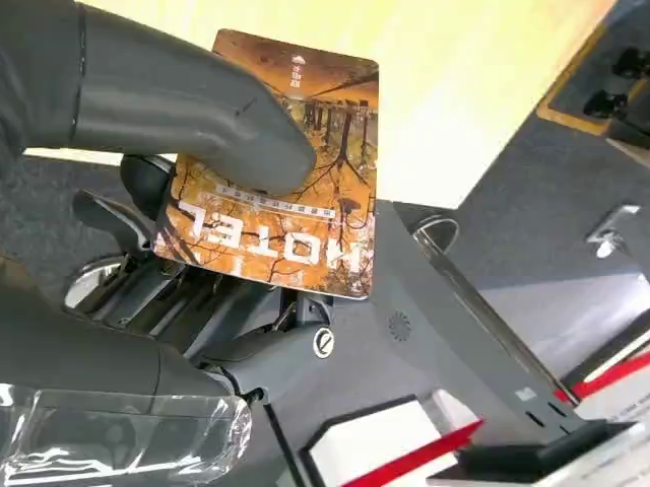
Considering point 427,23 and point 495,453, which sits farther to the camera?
point 495,453

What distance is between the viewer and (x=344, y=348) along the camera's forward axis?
2.483 meters

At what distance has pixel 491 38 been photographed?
1.276ft

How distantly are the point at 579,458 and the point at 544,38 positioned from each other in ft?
2.975

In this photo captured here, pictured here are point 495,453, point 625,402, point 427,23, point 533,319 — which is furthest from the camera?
point 625,402

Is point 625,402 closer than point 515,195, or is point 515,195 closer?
point 515,195

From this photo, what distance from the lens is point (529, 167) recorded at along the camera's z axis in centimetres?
207.1

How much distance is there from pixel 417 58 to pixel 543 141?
1.856 meters

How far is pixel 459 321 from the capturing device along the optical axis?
1286 mm

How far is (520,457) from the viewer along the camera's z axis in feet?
3.318

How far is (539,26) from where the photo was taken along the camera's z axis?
408mm

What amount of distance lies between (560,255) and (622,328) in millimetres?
3125

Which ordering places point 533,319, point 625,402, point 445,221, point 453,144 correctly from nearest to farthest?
point 453,144, point 445,221, point 533,319, point 625,402

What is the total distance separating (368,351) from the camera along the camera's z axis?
8.727 feet

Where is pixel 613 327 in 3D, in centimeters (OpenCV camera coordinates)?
(326.8, 95.2, 514.1)

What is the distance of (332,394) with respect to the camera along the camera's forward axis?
9.504 feet

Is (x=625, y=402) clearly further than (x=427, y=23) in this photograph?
Yes

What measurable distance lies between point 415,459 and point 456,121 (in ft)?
3.502

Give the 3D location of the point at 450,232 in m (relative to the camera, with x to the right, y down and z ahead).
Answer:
(0.588, -0.050, 2.109)

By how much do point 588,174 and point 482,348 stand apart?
1.635 metres

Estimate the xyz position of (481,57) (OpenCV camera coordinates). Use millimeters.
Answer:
(139, -166, 399)

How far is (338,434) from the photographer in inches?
128.34

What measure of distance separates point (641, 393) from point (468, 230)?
471.1 cm
